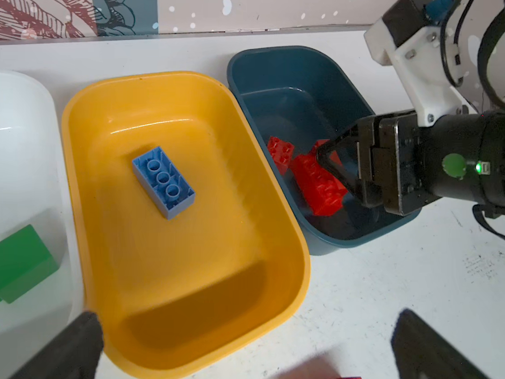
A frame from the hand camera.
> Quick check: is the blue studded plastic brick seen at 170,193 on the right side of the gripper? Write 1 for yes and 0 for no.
0
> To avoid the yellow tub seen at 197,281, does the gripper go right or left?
right
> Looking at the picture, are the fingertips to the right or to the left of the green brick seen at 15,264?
right
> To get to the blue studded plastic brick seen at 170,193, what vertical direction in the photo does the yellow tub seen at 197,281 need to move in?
up
